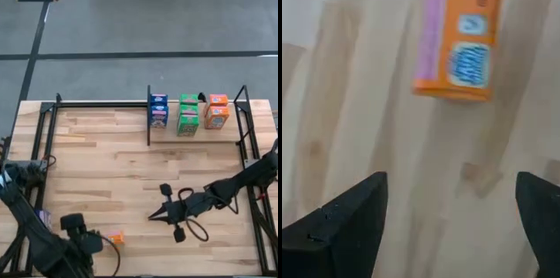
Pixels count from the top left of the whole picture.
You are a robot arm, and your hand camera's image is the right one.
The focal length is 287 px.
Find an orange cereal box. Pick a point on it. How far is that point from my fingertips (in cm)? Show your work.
Where the fingertips would meet: pixel (453, 184), depth ≈ 11.0 cm
Orange cereal box: pixel (460, 33), depth ≈ 14.6 cm
Ahead = object depth - fingertip depth = 14.6 - 11.0 = 3.6 cm
Right of the fingertips ≈ 0.7 cm
Down from the fingertips ≈ -7.0 cm
Distance = sqrt(ahead^2 + right^2 + down^2) = sqrt(3.6^2 + 0.7^2 + (-7.0)^2) = 7.9 cm
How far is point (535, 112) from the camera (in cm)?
26.4
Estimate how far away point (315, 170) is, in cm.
30.6
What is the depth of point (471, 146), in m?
0.28
